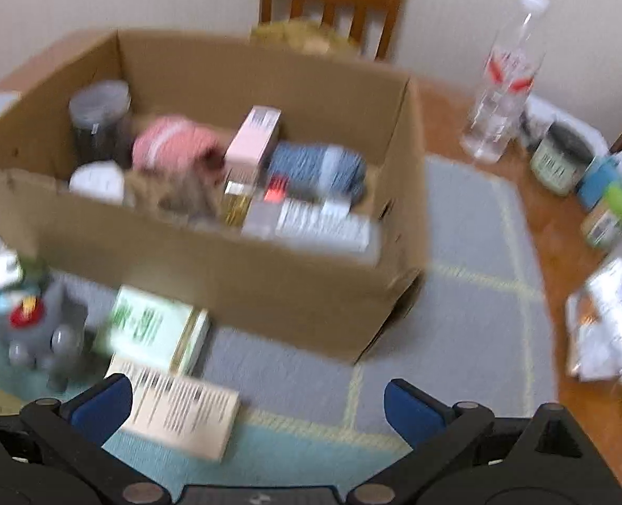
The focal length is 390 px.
1. More than 0.4 metres between the camera and the point at 398,129? (Y/N)
N.
2. Estimate the camera's range to the point at 318,255. Answer in a sentence.
The z-distance from the camera to the point at 318,255 is 0.164 metres.
3. Determine whether the point at 367,76 or the point at 113,337 is closer to the camera. Answer in a sentence.
Between the point at 113,337 and the point at 367,76, the nearer to the camera turns out to be the point at 113,337.
